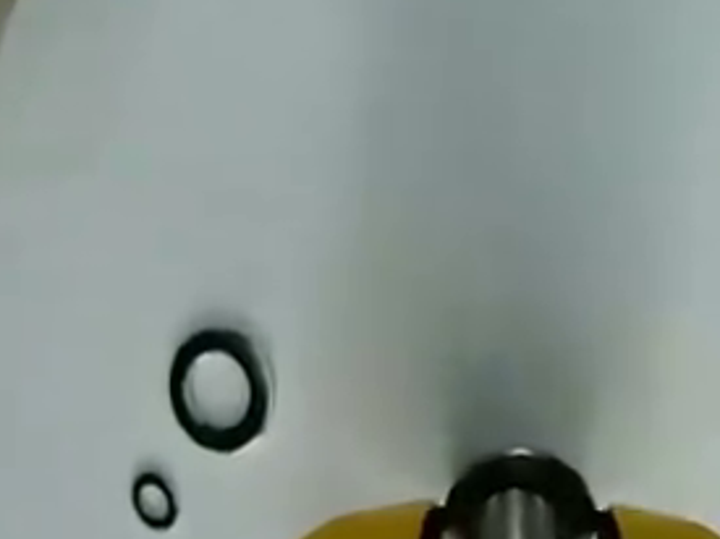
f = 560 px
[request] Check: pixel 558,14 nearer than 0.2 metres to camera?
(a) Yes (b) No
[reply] (a)
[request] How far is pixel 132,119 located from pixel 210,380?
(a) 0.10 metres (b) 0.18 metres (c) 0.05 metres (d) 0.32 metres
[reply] (a)
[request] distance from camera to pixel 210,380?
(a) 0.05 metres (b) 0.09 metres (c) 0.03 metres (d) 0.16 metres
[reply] (d)
